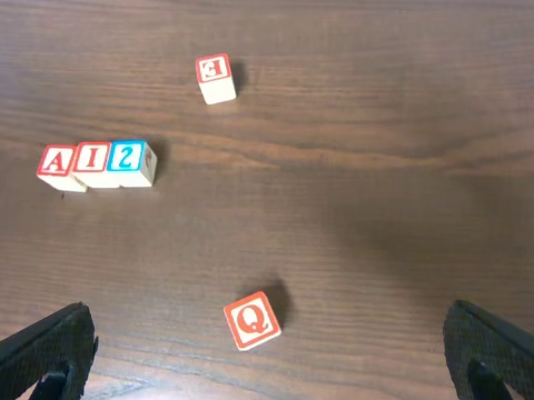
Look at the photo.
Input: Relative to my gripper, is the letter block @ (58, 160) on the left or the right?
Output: Left for the letter block @ (58, 160).
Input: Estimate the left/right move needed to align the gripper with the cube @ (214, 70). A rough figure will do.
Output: I'd say 47 millimeters to the left.
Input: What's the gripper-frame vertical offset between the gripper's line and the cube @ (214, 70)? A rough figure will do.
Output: I'd say 41 millimeters up.
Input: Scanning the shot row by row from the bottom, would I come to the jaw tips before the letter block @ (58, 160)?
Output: Yes.
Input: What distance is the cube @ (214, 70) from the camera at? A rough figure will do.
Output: 326 millimeters or so.
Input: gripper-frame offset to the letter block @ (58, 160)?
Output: Shift 175 millimeters to the left, 26 millimeters down and 217 millimeters forward.
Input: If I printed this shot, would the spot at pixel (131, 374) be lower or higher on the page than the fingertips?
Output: The spot at pixel (131, 374) is lower in the shot.
